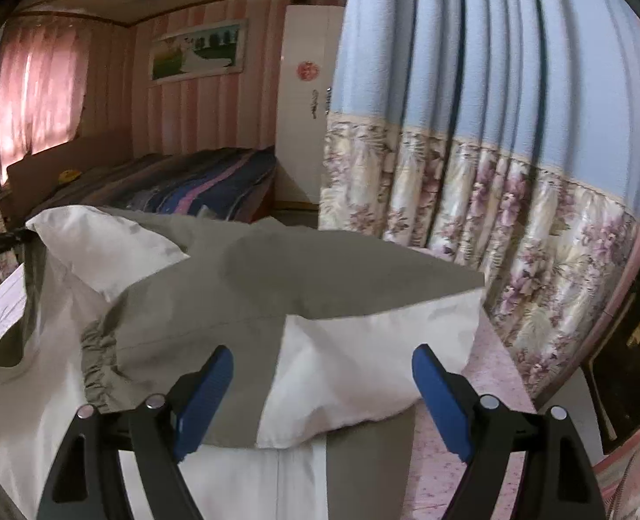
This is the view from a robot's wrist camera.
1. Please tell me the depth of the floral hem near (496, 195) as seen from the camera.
46.4cm
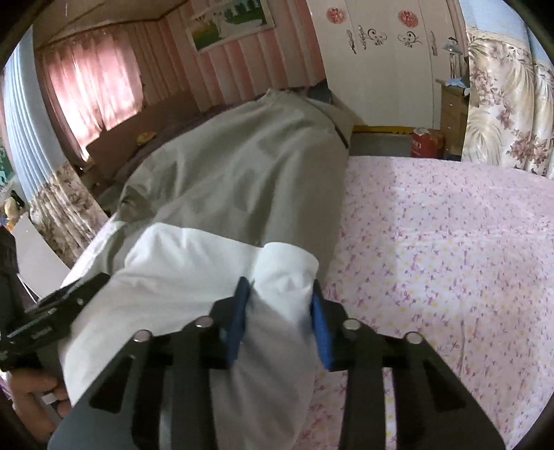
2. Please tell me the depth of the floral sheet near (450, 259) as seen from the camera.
14.2cm
